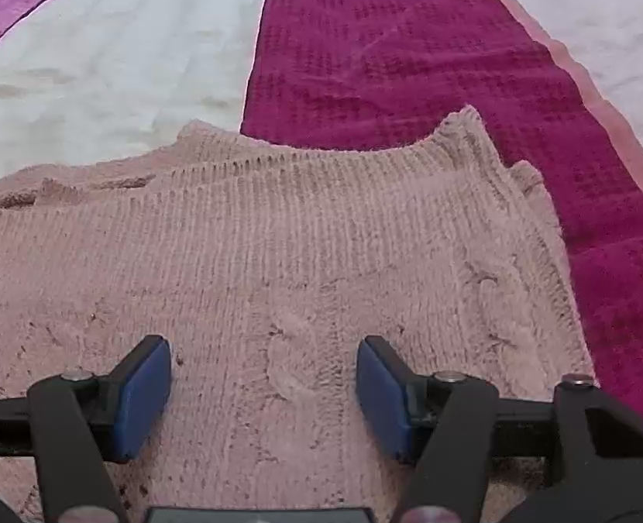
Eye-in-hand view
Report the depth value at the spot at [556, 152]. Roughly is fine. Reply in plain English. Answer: I'd estimate 244 mm.
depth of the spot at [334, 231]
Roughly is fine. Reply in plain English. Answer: That's 215 mm.
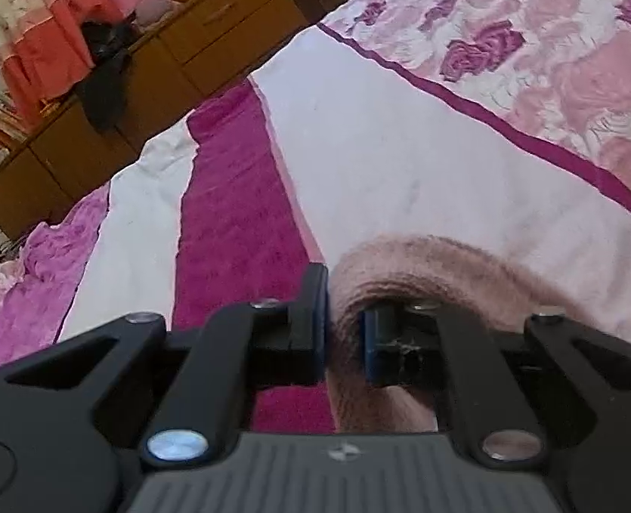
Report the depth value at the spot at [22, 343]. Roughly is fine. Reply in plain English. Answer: I'd estimate 928 mm.
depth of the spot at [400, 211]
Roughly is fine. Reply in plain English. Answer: That's 478 mm.
